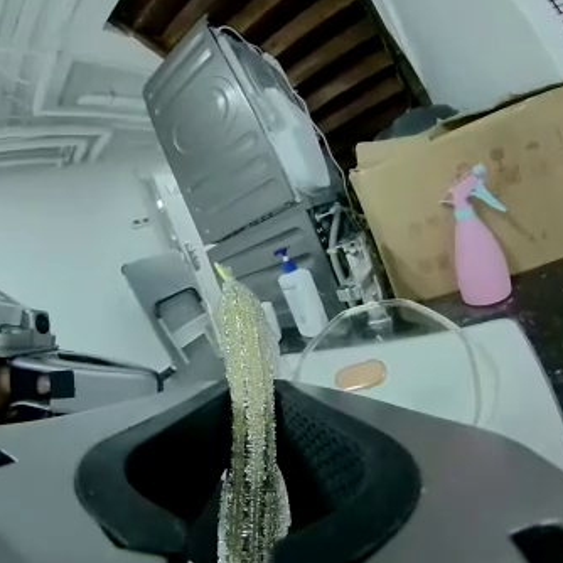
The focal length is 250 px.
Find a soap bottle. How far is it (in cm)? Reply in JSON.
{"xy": [299, 284], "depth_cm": 50.8}
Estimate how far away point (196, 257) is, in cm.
273.1
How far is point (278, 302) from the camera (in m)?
0.969
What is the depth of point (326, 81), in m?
1.804
